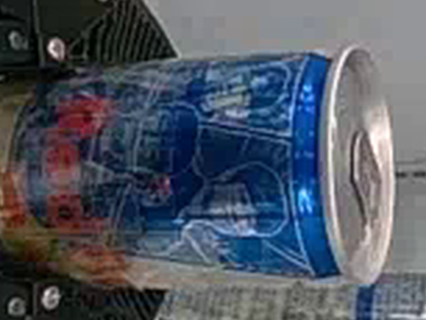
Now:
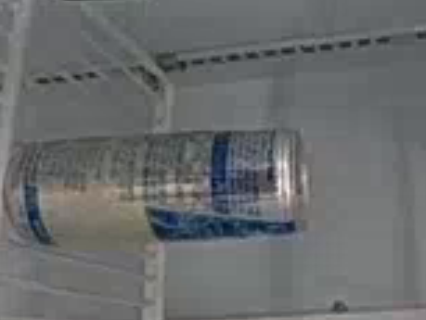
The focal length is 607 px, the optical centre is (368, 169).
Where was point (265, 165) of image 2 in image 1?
[416, 317]
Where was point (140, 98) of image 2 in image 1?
hidden
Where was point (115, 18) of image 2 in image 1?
hidden
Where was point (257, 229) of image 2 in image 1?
out of view
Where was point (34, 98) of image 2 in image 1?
hidden
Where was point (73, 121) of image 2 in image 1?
hidden
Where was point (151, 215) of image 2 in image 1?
out of view
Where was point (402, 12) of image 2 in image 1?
out of view
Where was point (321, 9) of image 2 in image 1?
out of view
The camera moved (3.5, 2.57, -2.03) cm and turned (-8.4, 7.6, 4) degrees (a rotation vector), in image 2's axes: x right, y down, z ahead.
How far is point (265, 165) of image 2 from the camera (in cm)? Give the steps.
In image 1: (416, 317)
Lens distortion: small
Corrected for the turn = (416, 317) rotated by (8.4, -7.6, -4) degrees = (342, 224)
Shift in x = 342 - 265 = 77 px
Pixels from centre = 342 - 368 = -26 px
Depth = (focal length * move right - pixels from centre * move ahead) / shift = (607 * 3.5 - (-26) * (-2.03)) / 77 = (2124.5 - 52.78) / 77 = 2071.72 / 77 = 26.9 cm
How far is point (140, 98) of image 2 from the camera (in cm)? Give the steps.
In image 1: hidden, so can't triangulate
Depth by eye: about 47.1 cm
